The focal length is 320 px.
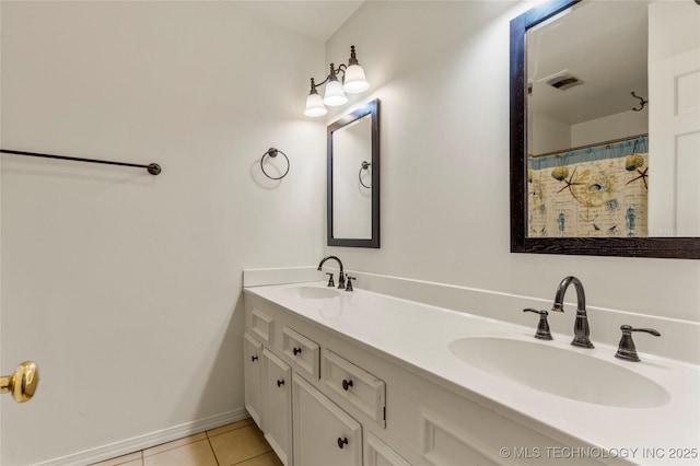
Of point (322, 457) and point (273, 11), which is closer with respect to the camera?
point (322, 457)

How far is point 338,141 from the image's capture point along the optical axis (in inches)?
84.8

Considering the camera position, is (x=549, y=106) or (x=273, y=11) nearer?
(x=549, y=106)

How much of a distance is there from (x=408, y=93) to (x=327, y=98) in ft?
1.71

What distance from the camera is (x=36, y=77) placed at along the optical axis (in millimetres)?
1490

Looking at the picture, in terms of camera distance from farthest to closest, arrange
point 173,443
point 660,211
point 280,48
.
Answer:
point 280,48 > point 173,443 > point 660,211

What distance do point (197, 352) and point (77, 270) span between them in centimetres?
73

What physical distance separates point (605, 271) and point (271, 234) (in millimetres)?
1692

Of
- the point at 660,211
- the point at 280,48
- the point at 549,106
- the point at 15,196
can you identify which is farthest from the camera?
the point at 280,48

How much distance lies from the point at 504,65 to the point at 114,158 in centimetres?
184

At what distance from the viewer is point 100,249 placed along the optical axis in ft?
5.29

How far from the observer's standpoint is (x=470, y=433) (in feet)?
2.15

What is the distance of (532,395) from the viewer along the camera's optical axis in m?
0.63

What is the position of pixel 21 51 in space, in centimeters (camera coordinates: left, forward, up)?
(148, 146, 82)

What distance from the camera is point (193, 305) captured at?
184cm

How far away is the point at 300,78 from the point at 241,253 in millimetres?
1237

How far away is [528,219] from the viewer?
1114 millimetres

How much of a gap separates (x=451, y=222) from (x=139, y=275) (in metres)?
1.59

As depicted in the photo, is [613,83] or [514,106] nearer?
[613,83]

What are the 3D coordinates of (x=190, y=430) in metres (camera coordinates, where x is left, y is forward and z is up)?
(0.89, 1.81, -1.10)

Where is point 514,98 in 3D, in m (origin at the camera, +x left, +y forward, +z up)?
(-0.58, 1.14, 0.47)

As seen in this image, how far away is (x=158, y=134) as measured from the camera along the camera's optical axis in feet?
5.75

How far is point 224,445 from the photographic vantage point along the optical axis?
172cm
